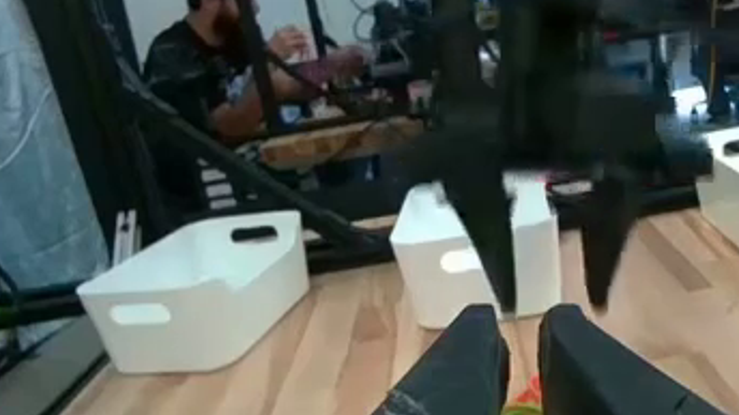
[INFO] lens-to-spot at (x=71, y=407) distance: 23.9 inches
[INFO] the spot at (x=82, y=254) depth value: 111.4 inches
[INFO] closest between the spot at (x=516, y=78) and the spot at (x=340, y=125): the spot at (x=516, y=78)
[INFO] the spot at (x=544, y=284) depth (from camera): 21.8 inches
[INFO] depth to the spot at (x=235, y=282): 24.1 inches
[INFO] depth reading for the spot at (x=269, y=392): 21.5 inches
